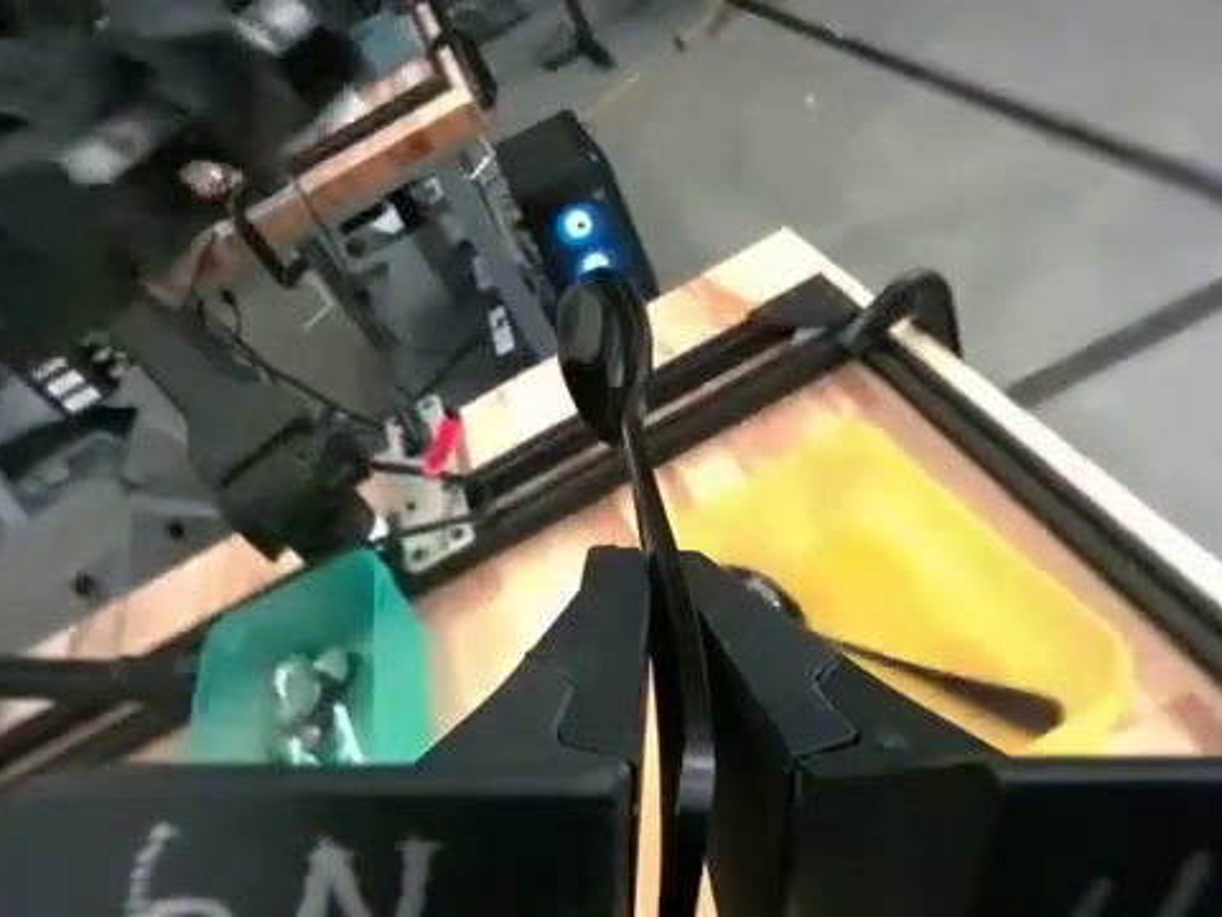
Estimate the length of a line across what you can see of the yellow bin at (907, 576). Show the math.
Real size ≈ 19.3 cm
Edge pixels: (757, 471), (1118, 715)
Size in the image = √((1118 − 757)² + (715 − 471)²) = 436 px
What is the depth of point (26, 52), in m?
0.239
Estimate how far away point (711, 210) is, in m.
2.499
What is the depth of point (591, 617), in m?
0.084
